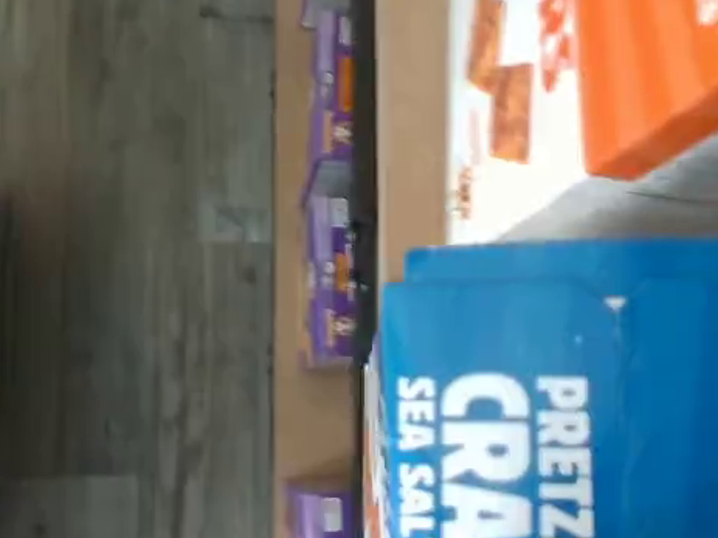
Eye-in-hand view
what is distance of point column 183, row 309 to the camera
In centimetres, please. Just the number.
102.5
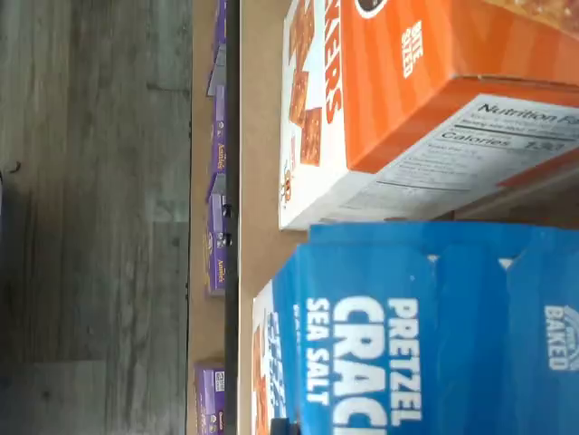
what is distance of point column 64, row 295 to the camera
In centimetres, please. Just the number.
96.3
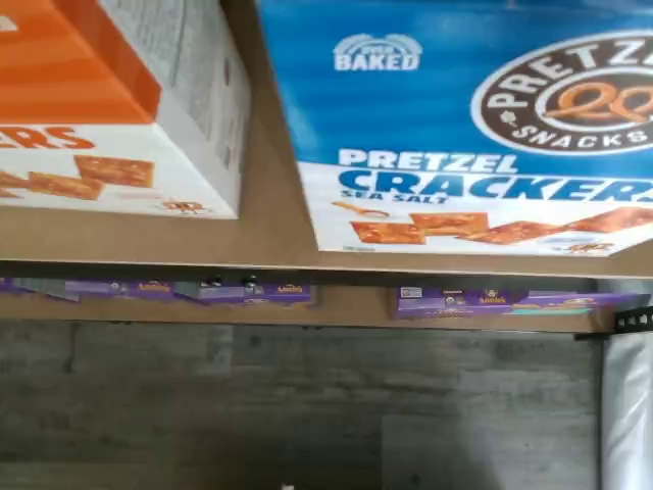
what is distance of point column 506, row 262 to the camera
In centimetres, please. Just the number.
30.2
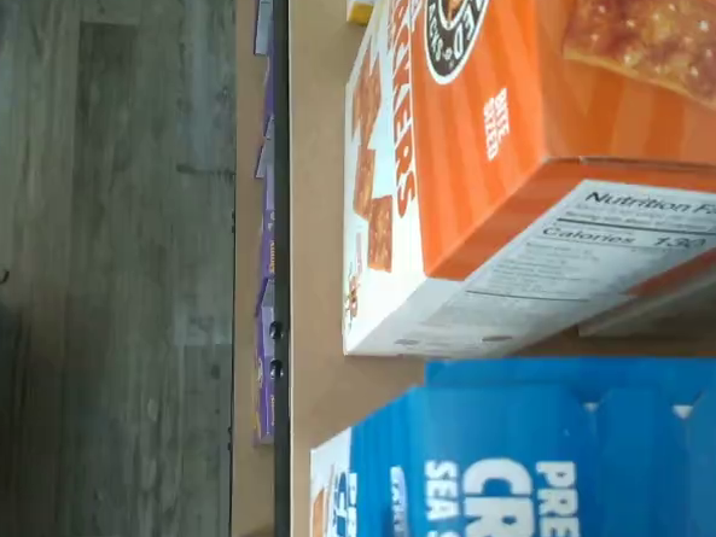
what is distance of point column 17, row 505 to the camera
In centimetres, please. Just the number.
92.7
